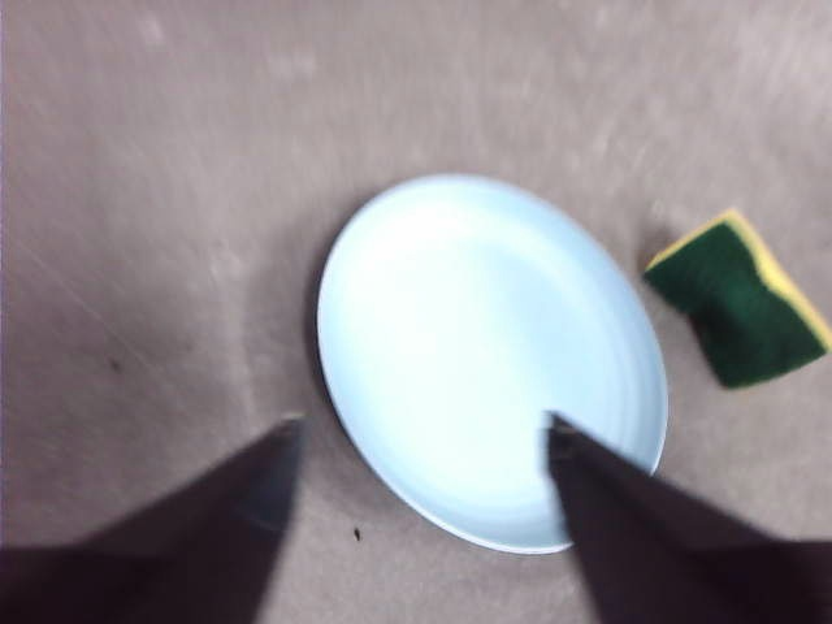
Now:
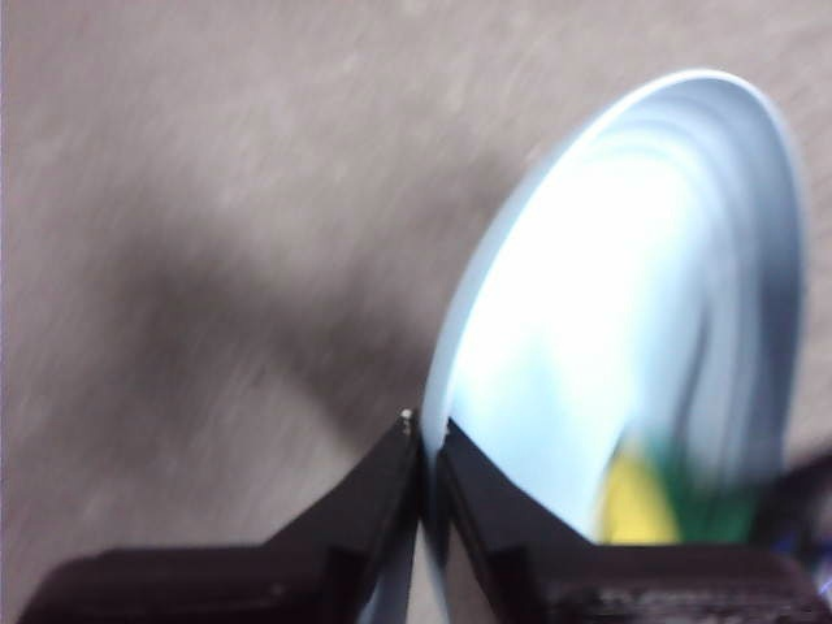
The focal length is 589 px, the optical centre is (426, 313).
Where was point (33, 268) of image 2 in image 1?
[259, 156]
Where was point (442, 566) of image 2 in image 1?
on the gripper
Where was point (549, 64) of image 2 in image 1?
[675, 147]
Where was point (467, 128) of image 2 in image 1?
[609, 171]
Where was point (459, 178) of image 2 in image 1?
[599, 207]
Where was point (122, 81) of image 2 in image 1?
[351, 41]
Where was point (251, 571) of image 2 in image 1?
on the gripper
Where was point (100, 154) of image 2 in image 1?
[326, 89]
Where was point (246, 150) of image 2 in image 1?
[439, 126]
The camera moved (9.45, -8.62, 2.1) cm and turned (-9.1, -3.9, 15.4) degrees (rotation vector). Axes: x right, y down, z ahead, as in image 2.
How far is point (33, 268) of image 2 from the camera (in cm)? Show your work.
Match in image 1: (259, 156)
Lens distortion: small
Without the rotation = (259, 156) rotated by (9.1, 3.9, -15.4) degrees = (245, 103)
Disparity in x = 245 - 33 = 212 px
Pixels from centre = 245 - 426 = -181 px
Depth = (focal length * move right - pixels from centre * move ahead) / disparity = (589 * 9.45 - (-181) * 2.1) / 212 = (5566.05 - (-380.1)) / 212 = 5946.15 / 212 = 28.0 cm
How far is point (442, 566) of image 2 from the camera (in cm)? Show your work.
Match in image 1: it moves with the camera, so can't triangulate
Depth by eye: about 11.0 cm
